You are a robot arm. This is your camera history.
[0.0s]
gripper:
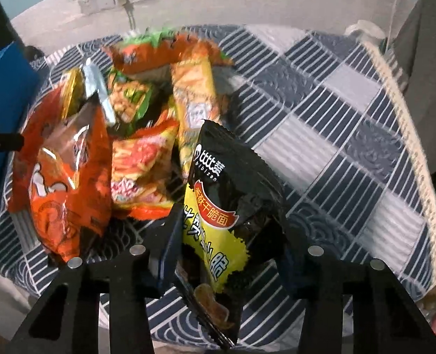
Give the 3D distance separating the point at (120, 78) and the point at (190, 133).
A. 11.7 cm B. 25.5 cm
A
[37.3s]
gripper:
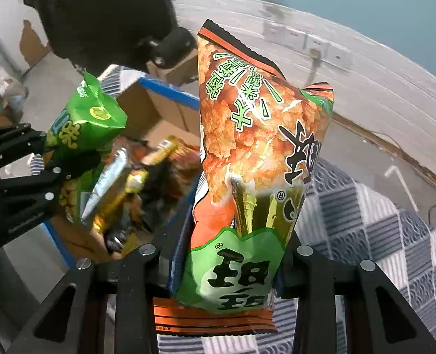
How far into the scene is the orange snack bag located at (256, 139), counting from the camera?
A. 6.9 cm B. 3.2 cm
A
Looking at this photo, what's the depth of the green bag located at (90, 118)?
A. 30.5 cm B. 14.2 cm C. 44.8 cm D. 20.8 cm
B
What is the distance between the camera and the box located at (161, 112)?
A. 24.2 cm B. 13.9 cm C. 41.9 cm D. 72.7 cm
C
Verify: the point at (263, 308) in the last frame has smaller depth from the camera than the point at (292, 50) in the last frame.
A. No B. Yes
B
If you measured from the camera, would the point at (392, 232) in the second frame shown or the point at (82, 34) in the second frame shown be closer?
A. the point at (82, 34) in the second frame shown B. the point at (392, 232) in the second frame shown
B
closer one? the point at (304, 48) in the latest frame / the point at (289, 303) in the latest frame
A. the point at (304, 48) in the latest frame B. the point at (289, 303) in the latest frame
B
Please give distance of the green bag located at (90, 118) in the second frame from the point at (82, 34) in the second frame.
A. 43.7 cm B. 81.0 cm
B
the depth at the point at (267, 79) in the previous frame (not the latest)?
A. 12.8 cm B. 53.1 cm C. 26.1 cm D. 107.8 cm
C
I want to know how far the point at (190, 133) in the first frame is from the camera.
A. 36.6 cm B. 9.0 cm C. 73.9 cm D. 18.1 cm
D
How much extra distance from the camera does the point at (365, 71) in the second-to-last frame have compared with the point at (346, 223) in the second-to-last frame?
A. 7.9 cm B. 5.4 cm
B
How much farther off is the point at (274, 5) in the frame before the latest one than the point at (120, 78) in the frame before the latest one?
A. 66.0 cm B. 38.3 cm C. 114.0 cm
B
